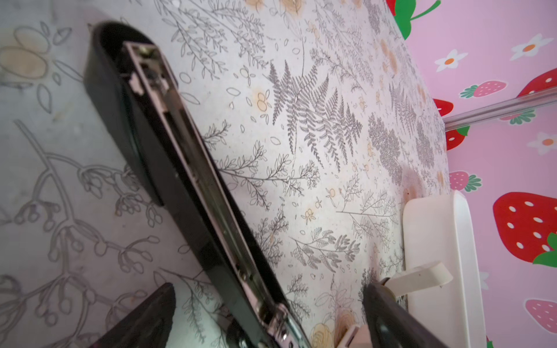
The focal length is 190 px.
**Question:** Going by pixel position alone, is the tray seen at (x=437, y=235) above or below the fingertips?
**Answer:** Above

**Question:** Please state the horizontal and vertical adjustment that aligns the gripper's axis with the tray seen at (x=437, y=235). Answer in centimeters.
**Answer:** Right by 23.0 cm, down by 9.2 cm

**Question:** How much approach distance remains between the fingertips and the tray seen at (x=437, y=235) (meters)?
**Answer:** 0.143 m

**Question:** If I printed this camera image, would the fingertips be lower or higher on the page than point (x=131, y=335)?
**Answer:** Higher

